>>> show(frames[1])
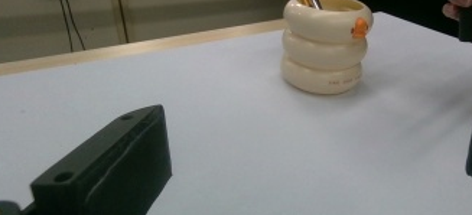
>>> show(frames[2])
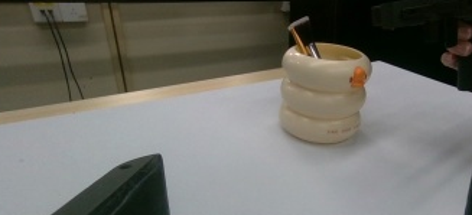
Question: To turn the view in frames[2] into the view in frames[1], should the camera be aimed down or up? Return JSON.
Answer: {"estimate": "down"}

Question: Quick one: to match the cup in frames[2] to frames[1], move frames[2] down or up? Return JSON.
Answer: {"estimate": "up"}

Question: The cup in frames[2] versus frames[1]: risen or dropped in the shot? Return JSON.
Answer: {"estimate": "dropped"}

